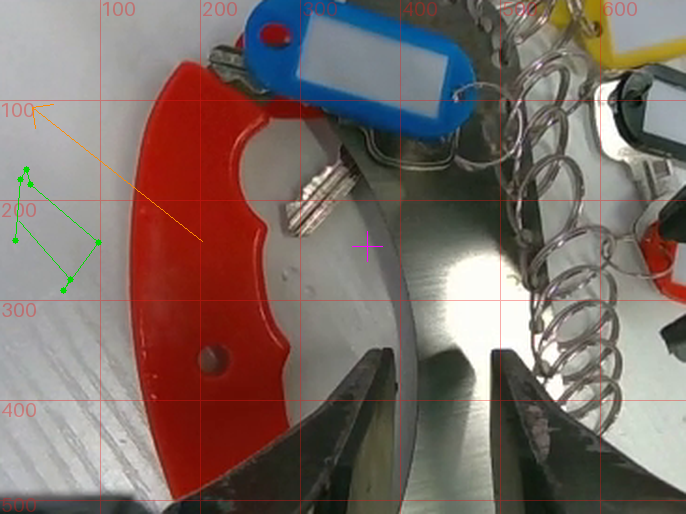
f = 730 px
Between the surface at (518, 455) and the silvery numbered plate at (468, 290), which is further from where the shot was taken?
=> The silvery numbered plate at (468, 290).
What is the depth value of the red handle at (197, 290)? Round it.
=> 0.15 meters.
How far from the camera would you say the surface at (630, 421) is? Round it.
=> 0.17 meters.
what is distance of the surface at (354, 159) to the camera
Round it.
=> 0.16 meters.
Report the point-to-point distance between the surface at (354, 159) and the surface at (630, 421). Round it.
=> 0.09 meters.
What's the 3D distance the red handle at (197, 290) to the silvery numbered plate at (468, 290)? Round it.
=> 0.06 meters.
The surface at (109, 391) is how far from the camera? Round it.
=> 0.15 meters.
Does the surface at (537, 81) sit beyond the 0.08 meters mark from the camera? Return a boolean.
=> True
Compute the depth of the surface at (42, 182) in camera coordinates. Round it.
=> 0.15 meters.
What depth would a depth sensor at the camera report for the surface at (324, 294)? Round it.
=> 0.16 meters.
